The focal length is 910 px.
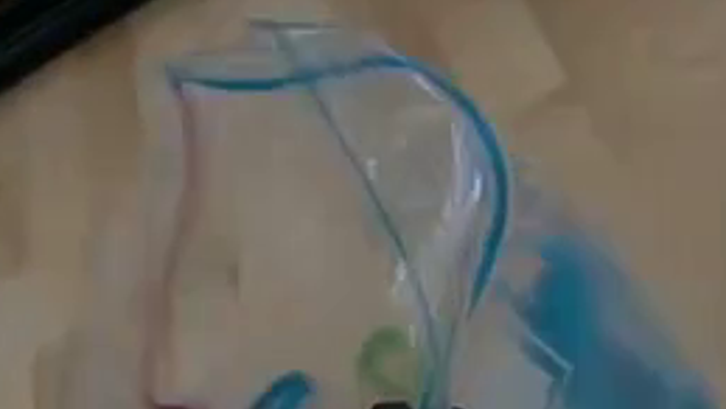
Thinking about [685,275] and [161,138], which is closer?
[685,275]

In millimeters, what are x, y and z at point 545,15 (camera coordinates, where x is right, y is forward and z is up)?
(84, 437, 87)

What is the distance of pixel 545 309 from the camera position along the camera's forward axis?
34.6 centimetres

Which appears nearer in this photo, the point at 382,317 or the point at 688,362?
the point at 688,362

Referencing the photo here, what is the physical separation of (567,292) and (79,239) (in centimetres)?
27.6

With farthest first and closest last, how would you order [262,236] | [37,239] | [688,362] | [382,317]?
1. [37,239]
2. [262,236]
3. [382,317]
4. [688,362]

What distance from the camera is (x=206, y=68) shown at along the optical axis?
52.7 cm

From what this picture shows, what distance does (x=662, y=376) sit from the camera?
1.040 ft

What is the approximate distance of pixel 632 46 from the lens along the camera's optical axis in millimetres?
406

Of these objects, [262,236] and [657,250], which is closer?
[657,250]

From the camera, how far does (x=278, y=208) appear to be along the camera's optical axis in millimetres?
444

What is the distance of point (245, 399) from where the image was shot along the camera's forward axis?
0.39m

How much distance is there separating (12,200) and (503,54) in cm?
30.2

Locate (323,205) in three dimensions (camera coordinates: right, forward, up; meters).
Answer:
(-0.019, 0.432, -0.001)

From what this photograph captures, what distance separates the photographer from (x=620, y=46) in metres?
0.41

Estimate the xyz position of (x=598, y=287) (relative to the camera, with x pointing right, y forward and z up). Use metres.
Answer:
(0.088, 0.346, -0.032)

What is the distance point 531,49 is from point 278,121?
0.433 ft

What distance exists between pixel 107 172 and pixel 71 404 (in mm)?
142

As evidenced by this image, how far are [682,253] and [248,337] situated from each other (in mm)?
188

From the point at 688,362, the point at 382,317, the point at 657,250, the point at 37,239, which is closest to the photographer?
the point at 688,362

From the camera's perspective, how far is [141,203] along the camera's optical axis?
490 mm

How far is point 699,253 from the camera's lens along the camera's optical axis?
339 millimetres

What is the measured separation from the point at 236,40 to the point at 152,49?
65mm
